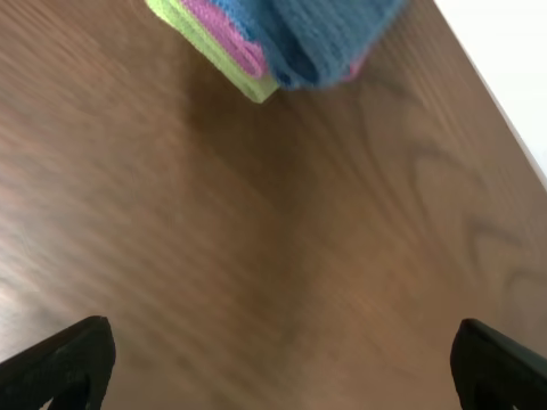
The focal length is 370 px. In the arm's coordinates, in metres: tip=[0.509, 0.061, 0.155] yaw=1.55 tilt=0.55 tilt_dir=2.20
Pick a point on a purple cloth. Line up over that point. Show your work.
Purple cloth: at (245, 51)
Spot straight below the gripper: (166, 225)
Error right in the picture ≈ 0.039 m
Error up in the picture ≈ 0.104 m
Picture right, in the arm's axes = (cos(yaw), sin(yaw)) = (cos(1.55), sin(1.55)) = (0.021, 1.000)
Picture up, in the arm's axes = (-sin(yaw), cos(yaw)) = (-1.000, 0.021)
Move = error right × picture right + error up × picture up = 0.039 × (0.021, 1.000) + 0.104 × (-1.000, 0.021) = (-0.103, 0.041) m
New position = tip + move = (0.509, 0.061) + (-0.103, 0.041) = (0.406, 0.102) m
Distance to move = √((-0.103)² + 0.041²) = 0.111 m
Already lined up (within 0.02 m)? 0.111 ≥ 0.02, so no
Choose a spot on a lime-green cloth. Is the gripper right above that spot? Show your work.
Lime-green cloth: at (258, 89)
Spot straight below the gripper: (166, 225)
Error right in the picture ≈ 0.053 m
Error up in the picture ≈ 0.087 m
Picture right, in the arm's axes = (cos(yaw), sin(yaw)) = (cos(1.55), sin(1.55)) = (0.021, 1.000)
Picture up, in the arm's axes = (-sin(yaw), cos(yaw)) = (-1.000, 0.021)
Move = error right × picture right + error up × picture up = 0.053 × (0.021, 1.000) + 0.087 × (-1.000, 0.021) = (-0.086, 0.055) m
New position = tip + move = (0.509, 0.061) + (-0.086, 0.055) = (0.423, 0.116) m
Distance to move = √((-0.086)² + 0.055²) = 0.102 m
Lined up (within 0.02 m)? 0.102 ≥ 0.02, so no
